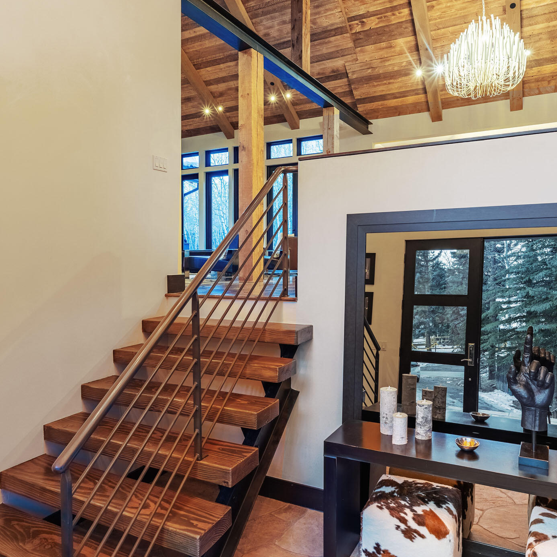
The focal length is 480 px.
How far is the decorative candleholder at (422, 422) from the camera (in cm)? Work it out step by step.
Edges: (423, 399), (423, 439)
Real size: about 22.8 cm
Apparent size = 439 - 399 = 40 px
Depth = focal length * real size / apparent size = 480 * 22.8 / 40 = 273.6 cm
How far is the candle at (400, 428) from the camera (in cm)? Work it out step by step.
Edges: (399, 411), (399, 444)
Real size: about 18.2 cm
Apparent size = 444 - 411 = 33 px
Depth = focal length * real size / apparent size = 480 * 18.2 / 33 = 264.7 cm
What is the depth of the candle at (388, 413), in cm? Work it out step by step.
Edges: (388, 386), (388, 434)
Real size: about 28.1 cm
Apparent size = 434 - 386 = 48 px
Depth = focal length * real size / apparent size = 480 * 28.1 / 48 = 281.0 cm
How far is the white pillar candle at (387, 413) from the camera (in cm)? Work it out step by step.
Edges: (388, 386), (388, 434)
Real size: about 28.0 cm
Apparent size = 434 - 386 = 48 px
Depth = focal length * real size / apparent size = 480 * 28.0 / 48 = 280.0 cm
